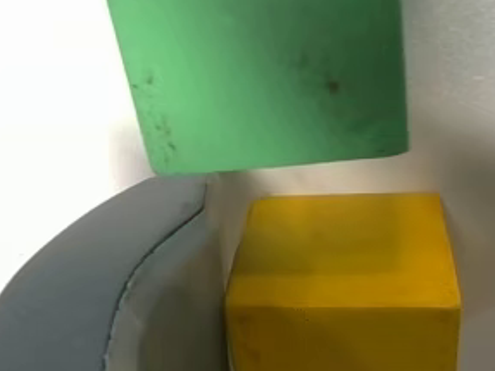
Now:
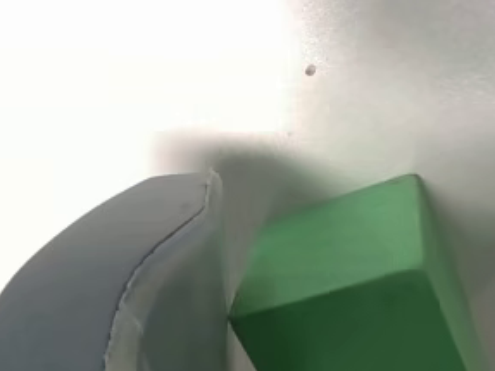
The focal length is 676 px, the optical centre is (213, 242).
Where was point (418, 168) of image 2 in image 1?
out of view
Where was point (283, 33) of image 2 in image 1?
out of view
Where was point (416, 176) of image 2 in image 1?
out of view
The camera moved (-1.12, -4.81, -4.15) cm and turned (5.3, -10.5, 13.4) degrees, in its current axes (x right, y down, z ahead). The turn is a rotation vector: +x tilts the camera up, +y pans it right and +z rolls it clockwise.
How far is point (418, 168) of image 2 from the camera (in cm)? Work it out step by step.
In image 1: out of view, so can't triangulate
Depth by eye ≈ 15.2 cm
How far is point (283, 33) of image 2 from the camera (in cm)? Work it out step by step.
In image 1: out of view, so can't triangulate
Depth by eye ≈ 14.4 cm
